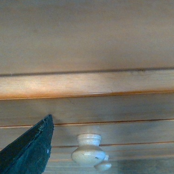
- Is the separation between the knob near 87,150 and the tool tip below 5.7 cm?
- Yes
